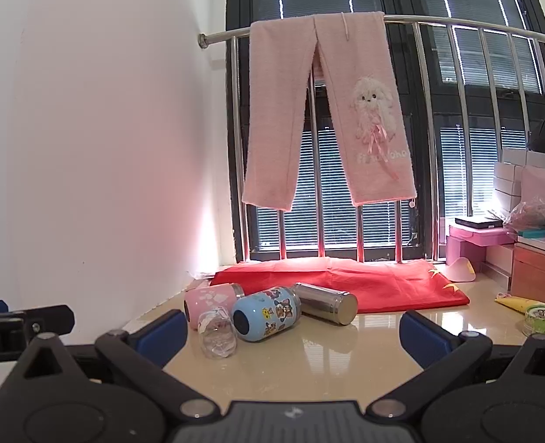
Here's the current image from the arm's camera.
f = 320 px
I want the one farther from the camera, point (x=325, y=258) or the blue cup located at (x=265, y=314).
Point (x=325, y=258).

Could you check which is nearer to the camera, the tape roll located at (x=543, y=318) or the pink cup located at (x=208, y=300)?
The tape roll.

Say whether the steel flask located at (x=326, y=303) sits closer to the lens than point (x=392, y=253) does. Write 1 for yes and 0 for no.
1

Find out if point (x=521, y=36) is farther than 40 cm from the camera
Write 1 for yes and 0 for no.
1

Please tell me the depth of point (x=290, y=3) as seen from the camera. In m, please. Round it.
1.14 m.

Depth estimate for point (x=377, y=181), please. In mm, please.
920 mm.

